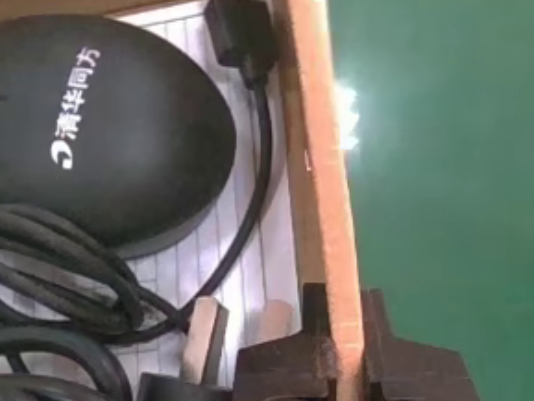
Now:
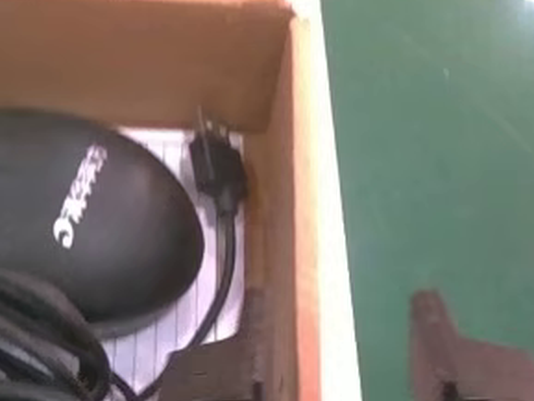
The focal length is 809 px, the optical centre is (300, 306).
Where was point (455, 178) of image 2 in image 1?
[519, 18]
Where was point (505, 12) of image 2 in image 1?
out of view
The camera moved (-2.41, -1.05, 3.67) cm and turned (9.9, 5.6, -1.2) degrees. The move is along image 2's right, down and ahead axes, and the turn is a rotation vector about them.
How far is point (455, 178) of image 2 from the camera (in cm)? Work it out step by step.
Same point in image 1: (519, 18)
Lens distortion: small
Corrected for the turn = (519, 18) rotated by (-9.9, -5.6, 1.2) degrees = (433, 176)
Shift in x = 433 - 455 = -22 px
Pixels from centre = 433 - 300 = 133 px
Depth = (focal length × move right - pixels from centre × move ahead) / shift = (809 × (-2.41) - 133 × 3.67) / (-22) = (-1949.69 - 488.11) / (-22) = -2437.8 / (-22) = 110.8 cm
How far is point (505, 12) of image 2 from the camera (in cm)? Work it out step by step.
Same point in image 1: out of view, so can't triangulate
Depth ≈ 124.6 cm
